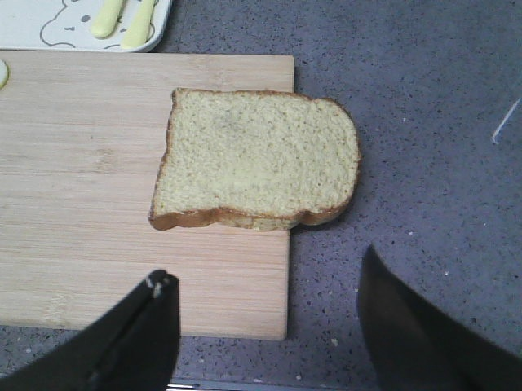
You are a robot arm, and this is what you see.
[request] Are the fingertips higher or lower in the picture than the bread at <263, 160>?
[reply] In the picture, the fingertips appear lower than the bread at <263, 160>.
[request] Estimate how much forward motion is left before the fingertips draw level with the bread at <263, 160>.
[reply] I'd say 17.5 cm.
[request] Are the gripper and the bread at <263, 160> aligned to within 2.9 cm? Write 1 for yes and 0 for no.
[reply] 1
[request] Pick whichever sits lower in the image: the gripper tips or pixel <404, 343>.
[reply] Pixel <404, 343> is lower in the image.
